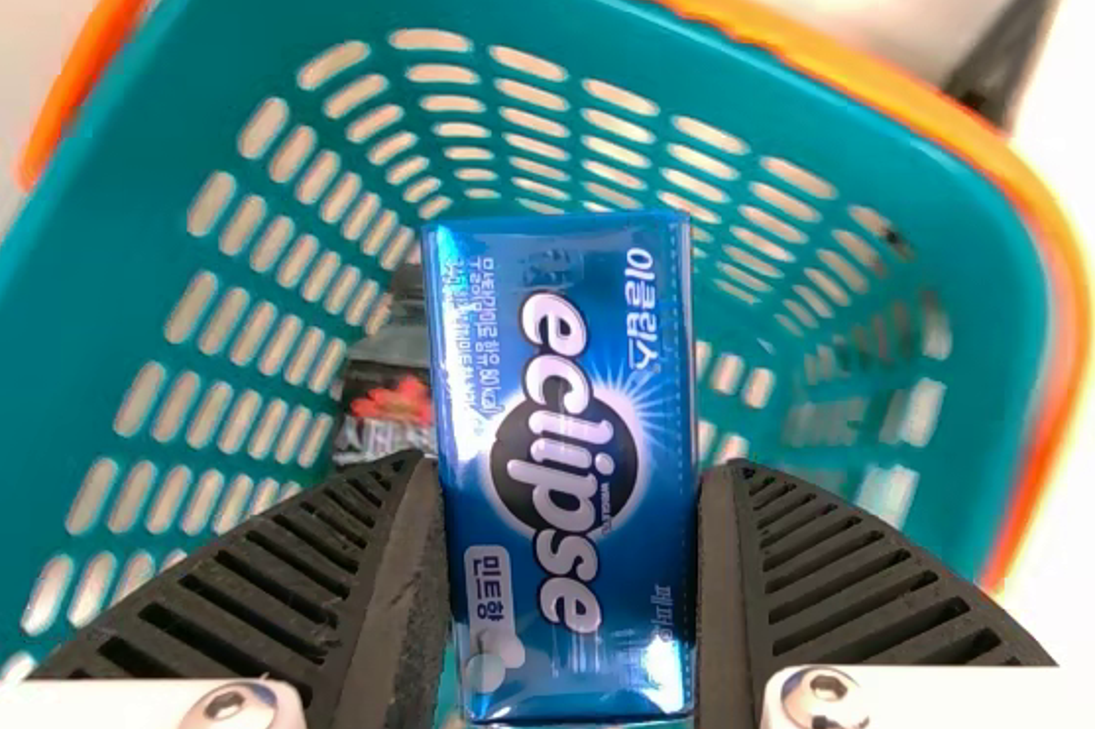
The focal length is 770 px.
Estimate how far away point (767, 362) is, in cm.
37.4
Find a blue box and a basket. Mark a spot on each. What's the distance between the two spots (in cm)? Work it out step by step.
Blue box: at (559, 313), depth ≈ 10.9 cm
Basket: at (411, 114), depth ≈ 27.8 cm
Difference in the image plane ≈ 11.6 cm
Depth difference = 27.8 − 10.9 = 16.9 cm
Distance = √(difference in the image plane² + depth difference²) = √(11.6² + 16.9²) = 20.5 cm
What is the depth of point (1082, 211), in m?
0.265
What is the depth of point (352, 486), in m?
0.111
